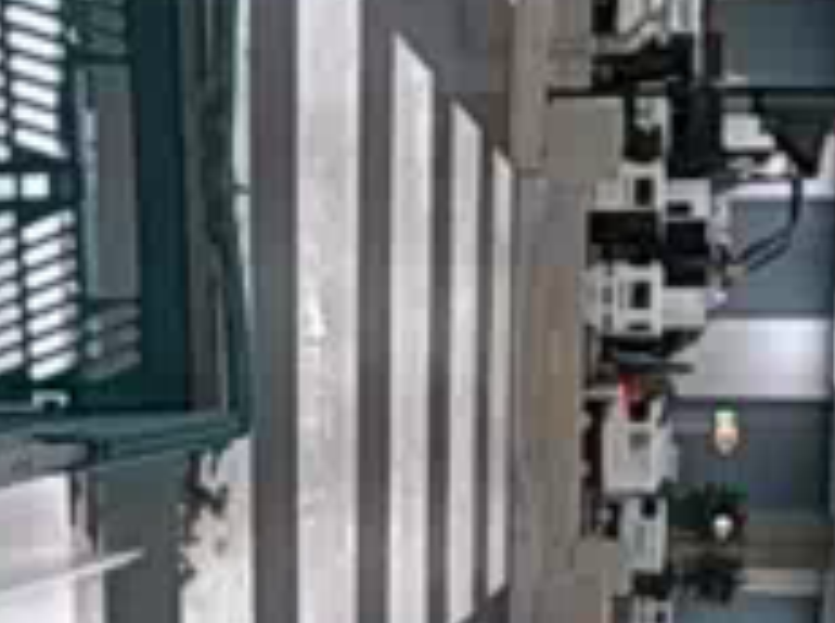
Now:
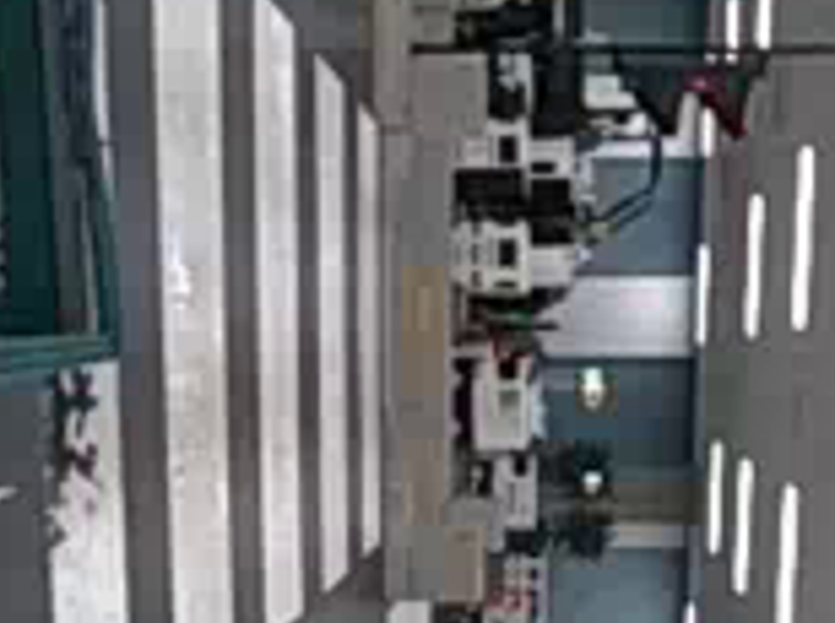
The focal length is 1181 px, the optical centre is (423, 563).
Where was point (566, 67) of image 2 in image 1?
[704, 109]
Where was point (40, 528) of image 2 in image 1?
[171, 567]
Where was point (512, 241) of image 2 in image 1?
[645, 282]
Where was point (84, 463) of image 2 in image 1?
[216, 503]
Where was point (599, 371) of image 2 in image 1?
[732, 413]
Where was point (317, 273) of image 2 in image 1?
[449, 315]
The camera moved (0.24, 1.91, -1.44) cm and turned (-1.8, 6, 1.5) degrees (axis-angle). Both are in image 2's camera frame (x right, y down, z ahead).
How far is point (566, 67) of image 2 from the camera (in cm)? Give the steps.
Match in image 1: (704, 109)
Lens distortion: small
Without the rotation = (704, 109) rotated by (1.8, -6, -1.5) degrees = (566, 69)
Shift in y = 69 - 67 = 2 px, too small to triangulate
Depth ≈ 938.2 cm
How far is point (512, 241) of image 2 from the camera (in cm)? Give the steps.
Match in image 1: (645, 282)
Lens distortion: small
Without the rotation = (645, 282) rotated by (1.8, -6, -1.5) degrees = (512, 243)
Shift in y = 243 - 241 = 2 px, too small to triangulate
Depth ≈ 919.5 cm
